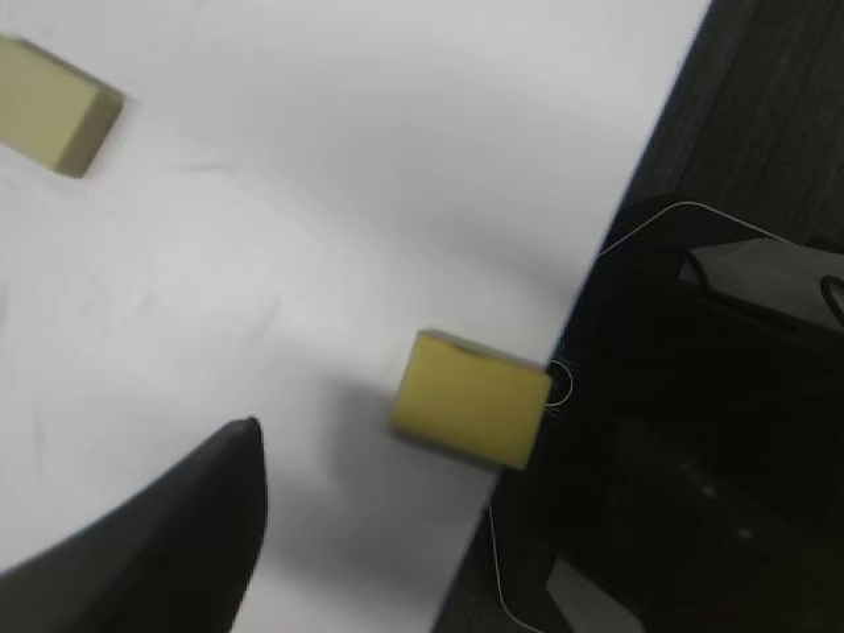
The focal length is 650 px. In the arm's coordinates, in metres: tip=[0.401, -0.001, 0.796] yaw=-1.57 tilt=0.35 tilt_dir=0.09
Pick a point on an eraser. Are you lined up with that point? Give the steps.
Eraser: pixel (472, 400)
Where the gripper would land: (435, 437)
Offset right in the picture ≈ 0.008 m
Offset up in the picture ≈ 0.008 m
Picture right, in the arm's axes = (cos(yaw), sin(yaw)) = (cos(-1.57), sin(-1.57)) = (0.001, -1.000)
Picture up, in the arm's axes = (-sin(yaw), cos(yaw)) = (1.000, 0.001)
Move = offset right × picture right + offset up × picture up = 0.008 × (0.001, -1.000) + 0.008 × (1.000, 0.001) = (0.008, -0.008) m
New position = tip + move = (0.401, -0.001) + (0.008, -0.008) = (0.409, -0.009) m
Length of the move = √(0.008² + (-0.008)²) = 0.011 m
Lined up (within 0.02 m)? 0.011 < 0.02, so yes
